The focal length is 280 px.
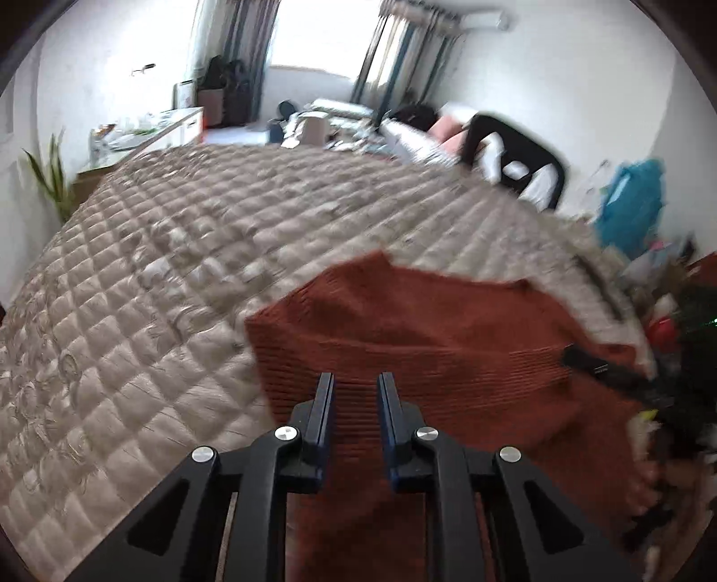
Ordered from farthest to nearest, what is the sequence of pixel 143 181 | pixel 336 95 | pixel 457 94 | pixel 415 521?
1. pixel 336 95
2. pixel 457 94
3. pixel 143 181
4. pixel 415 521

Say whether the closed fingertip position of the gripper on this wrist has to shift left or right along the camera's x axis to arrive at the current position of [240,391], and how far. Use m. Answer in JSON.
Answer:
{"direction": "left", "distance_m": 0.061}

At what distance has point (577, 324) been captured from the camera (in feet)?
0.791

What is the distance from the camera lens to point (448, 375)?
0.154m

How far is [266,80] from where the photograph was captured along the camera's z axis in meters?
2.682

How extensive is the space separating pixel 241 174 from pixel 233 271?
0.185m

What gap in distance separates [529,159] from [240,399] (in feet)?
2.608

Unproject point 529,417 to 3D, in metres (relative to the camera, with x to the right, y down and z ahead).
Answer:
(0.118, 0.074, 0.148)

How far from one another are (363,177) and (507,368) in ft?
1.029

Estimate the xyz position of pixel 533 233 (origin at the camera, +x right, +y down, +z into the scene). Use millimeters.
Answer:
(332, -139, 419)

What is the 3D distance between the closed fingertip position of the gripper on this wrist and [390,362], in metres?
0.030

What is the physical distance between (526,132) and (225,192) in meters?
0.707

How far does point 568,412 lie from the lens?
0.157m

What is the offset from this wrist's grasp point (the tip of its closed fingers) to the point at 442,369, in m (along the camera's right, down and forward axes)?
(0.052, 0.001, 0.024)

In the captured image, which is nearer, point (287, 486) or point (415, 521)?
point (287, 486)

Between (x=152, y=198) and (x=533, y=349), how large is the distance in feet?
1.360

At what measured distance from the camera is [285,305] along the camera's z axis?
0.538 ft

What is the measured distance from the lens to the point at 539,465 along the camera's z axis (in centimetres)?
13.0

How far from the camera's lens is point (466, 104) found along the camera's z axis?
8.474 feet

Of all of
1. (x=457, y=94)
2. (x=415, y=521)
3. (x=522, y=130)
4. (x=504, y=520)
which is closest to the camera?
(x=504, y=520)

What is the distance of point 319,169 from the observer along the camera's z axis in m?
0.349

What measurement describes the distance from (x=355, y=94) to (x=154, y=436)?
429.1cm

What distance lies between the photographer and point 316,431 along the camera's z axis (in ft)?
0.251

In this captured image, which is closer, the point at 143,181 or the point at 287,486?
the point at 287,486

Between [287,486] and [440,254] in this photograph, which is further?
[440,254]

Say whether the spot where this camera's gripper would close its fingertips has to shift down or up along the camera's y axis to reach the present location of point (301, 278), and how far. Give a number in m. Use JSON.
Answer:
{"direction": "up", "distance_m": 0.057}

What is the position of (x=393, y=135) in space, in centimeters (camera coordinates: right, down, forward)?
(42.3, -186.7, 254.6)
